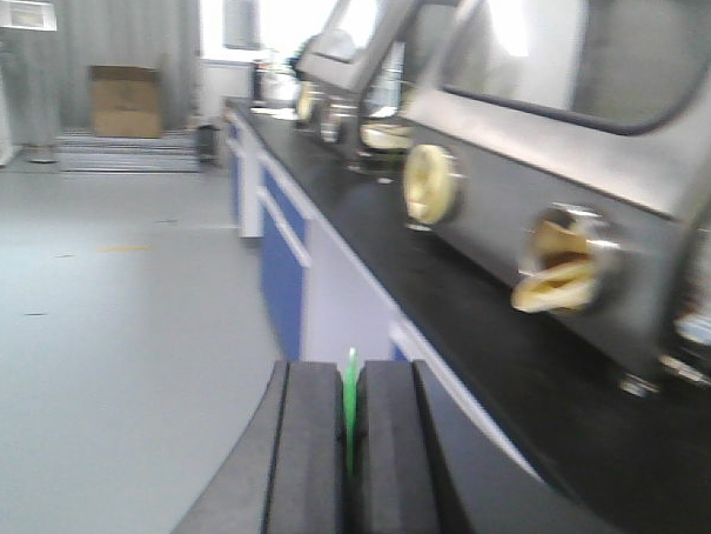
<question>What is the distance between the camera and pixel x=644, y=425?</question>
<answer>About 26.2 in from the camera.</answer>
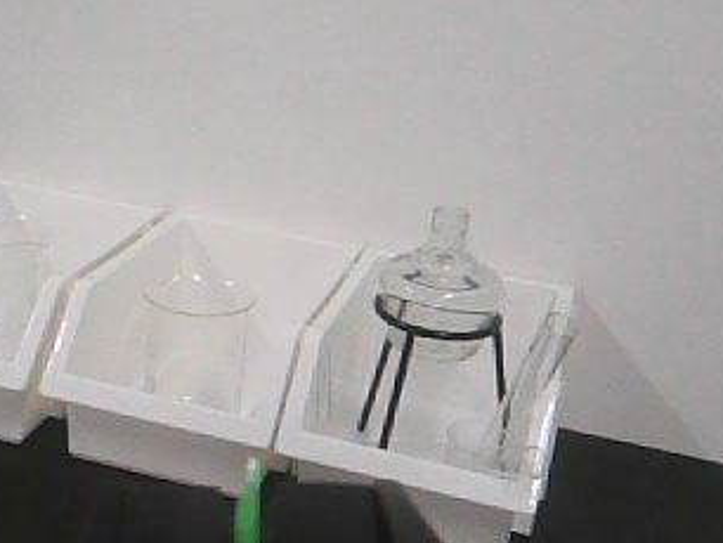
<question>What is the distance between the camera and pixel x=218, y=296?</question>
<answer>About 32.6 in from the camera.</answer>
